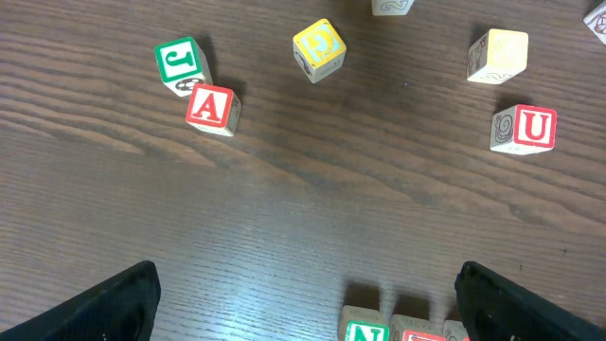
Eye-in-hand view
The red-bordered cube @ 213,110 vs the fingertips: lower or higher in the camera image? higher
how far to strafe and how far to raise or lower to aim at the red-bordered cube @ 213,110 left 6.6 cm and up 1.4 cm
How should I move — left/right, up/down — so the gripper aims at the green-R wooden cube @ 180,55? left 9.2 cm and up 5.0 cm
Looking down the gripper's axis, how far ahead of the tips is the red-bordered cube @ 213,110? 14.8 cm
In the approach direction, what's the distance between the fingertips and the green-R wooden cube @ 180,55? 17.0 cm
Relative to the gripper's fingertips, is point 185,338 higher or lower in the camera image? lower
